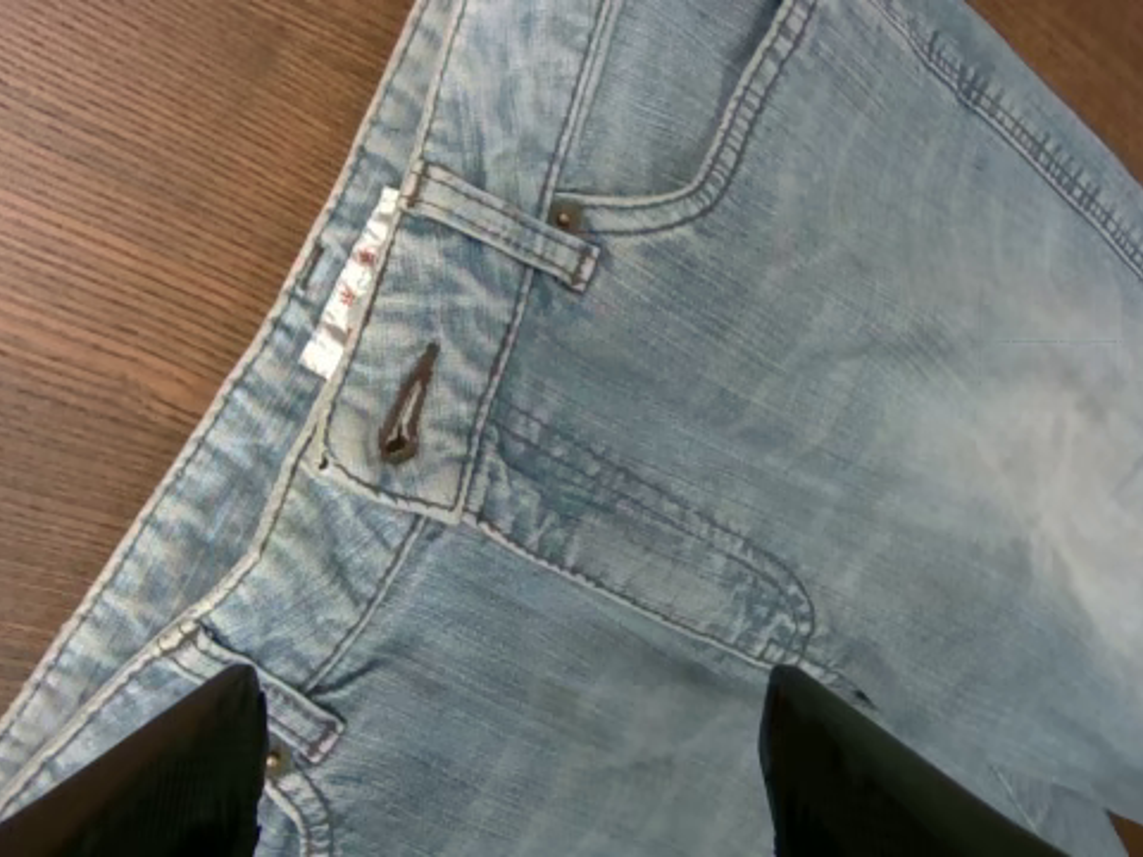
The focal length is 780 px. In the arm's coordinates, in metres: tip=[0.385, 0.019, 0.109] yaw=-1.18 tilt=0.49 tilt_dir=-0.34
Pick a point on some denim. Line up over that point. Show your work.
Denim: pixel (848, 420)
Spot straight below the gripper: (374, 519)
Gap right in the picture ≈ 0.151 m
Gap up in the picture ≈ 0.023 m
Picture right, in the arm's axes = (cos(yaw), sin(yaw)) = (cos(-1.18), sin(-1.18)) = (0.381, -0.925)
Picture up, in the arm's axes = (-sin(yaw), cos(yaw)) = (0.925, 0.381)
Move = gap right * picture right + gap up * picture up = 0.151 * (0.381, -0.925) + 0.023 * (0.925, 0.381) = (0.079, -0.131) m
Goal = tip + move = (0.385, 0.019) + (0.079, -0.131) = (0.464, -0.112) m
Length of the move = sqrt(0.079^2 + (-0.131)^2) = 0.153 m
Lined up to begin with (within 0.02 m)? 0.153 >= 0.02, so no
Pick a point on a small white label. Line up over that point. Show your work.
Small white label: pixel (353, 286)
Spot straight below the gripper: (374, 519)
Gap right in the picture ≈ -0.004 m
Gap up in the picture ≈ 0.059 m
Picture right, in the arm's axes = (cos(yaw), sin(yaw)) = (cos(-1.18), sin(-1.18)) = (0.381, -0.925)
Picture up, in the arm's axes = (-sin(yaw), cos(yaw)) = (0.925, 0.381)
Move = gap right * picture right + gap up * picture up = -0.004 * (0.381, -0.925) + 0.059 * (0.925, 0.381) = (0.053, 0.026) m
Goal = tip + move = (0.385, 0.019) + (0.053, 0.026) = (0.438, 0.045) m
Length of the move = sqrt(0.053^2 + 0.026^2) = 0.059 m
Lined up to begin with (within 0.02 m)? 0.059 >= 0.02, so no
